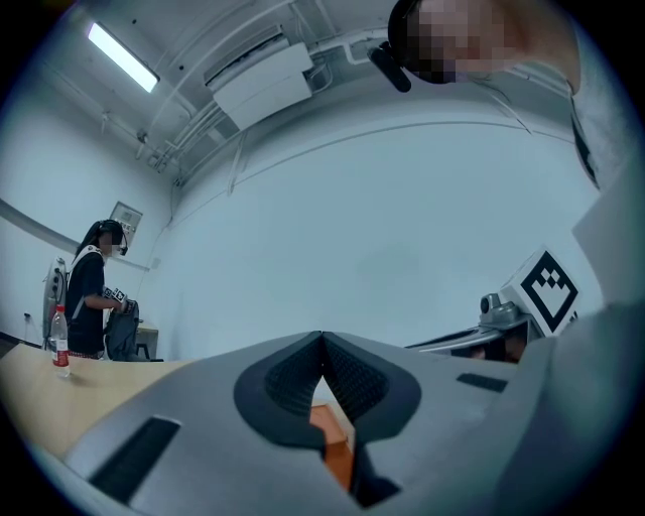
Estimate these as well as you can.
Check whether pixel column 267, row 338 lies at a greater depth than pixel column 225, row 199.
No.

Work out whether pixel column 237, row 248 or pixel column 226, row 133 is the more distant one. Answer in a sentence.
Pixel column 226, row 133 lies farther out.

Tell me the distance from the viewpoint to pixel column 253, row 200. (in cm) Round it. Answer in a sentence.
Its depth is about 105 cm.

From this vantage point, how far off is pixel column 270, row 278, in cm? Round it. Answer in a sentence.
The depth is 75 cm.

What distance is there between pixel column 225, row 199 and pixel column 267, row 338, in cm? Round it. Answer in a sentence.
My estimate is 130 cm.

